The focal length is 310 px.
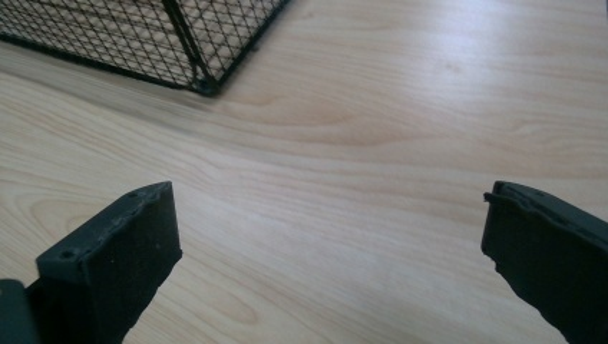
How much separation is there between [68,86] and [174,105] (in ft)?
0.319

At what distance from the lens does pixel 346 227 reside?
16.3cm

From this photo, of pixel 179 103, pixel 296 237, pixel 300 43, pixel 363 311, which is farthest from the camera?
pixel 300 43

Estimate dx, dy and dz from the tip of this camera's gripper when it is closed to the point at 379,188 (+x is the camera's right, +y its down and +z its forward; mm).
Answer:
(33, 3, 60)

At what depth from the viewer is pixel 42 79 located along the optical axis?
251 millimetres

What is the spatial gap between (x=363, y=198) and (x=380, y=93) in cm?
7.9

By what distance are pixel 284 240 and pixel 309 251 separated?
0.014 meters

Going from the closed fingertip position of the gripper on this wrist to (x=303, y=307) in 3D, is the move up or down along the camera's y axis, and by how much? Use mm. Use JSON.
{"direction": "down", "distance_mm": 57}

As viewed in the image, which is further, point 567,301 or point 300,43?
point 300,43

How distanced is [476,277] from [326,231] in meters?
0.073

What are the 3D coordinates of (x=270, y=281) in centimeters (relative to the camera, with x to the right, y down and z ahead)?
(-1.6, 5.4, 15.1)

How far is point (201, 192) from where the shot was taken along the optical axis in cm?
18.1

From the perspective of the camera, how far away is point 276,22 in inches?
10.30

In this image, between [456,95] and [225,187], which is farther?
[456,95]

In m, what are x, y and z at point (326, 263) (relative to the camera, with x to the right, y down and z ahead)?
(0.011, 0.045, 0.154)

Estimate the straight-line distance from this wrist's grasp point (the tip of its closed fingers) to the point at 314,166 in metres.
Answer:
0.072

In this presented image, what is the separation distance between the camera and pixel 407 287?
145mm

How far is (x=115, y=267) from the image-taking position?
61 mm

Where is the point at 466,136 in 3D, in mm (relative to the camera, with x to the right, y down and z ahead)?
(97, -21, 185)

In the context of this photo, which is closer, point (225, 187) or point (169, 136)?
point (225, 187)

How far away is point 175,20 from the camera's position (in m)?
0.166

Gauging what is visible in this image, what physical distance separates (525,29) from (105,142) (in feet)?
1.019

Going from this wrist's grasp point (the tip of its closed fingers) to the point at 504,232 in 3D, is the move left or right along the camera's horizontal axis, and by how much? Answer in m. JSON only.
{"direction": "right", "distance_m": 0.041}

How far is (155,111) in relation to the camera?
0.219 m

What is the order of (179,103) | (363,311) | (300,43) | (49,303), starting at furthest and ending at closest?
(300,43)
(179,103)
(363,311)
(49,303)

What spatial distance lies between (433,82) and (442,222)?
0.102 metres

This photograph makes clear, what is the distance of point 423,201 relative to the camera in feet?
0.545
